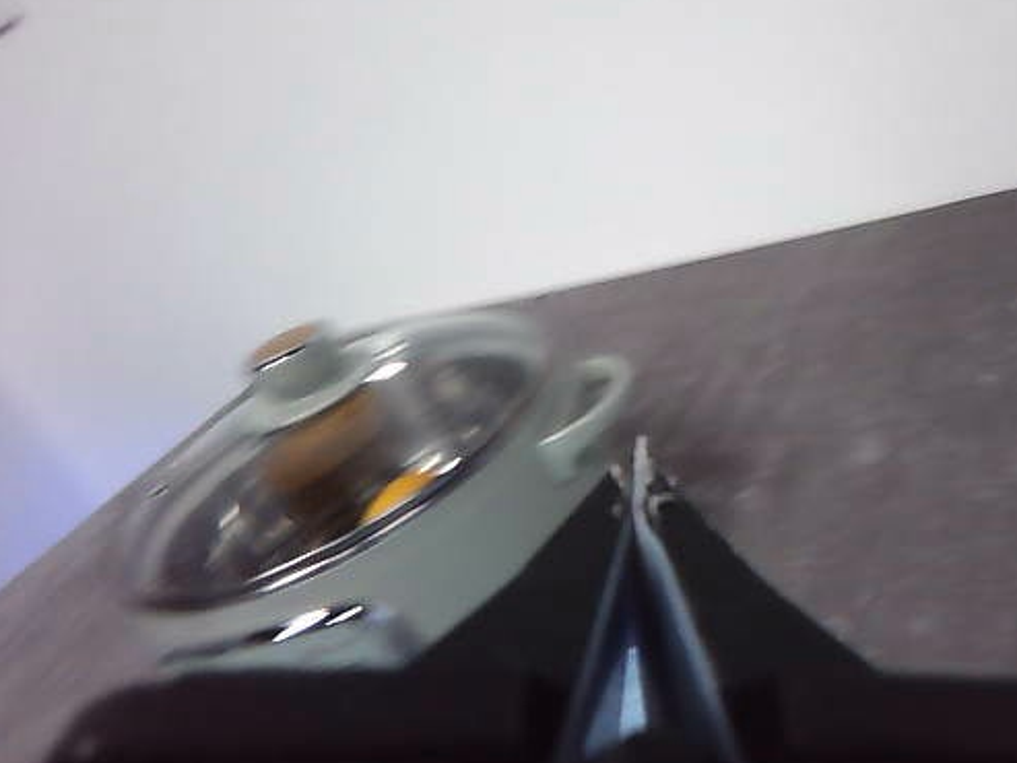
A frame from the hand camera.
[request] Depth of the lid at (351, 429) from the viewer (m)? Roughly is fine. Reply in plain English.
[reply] The lid at (351, 429) appears at a camera distance of 0.57 m.
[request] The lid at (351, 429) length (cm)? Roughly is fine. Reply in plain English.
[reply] The longest visible dimension of the lid at (351, 429) is 22 cm.
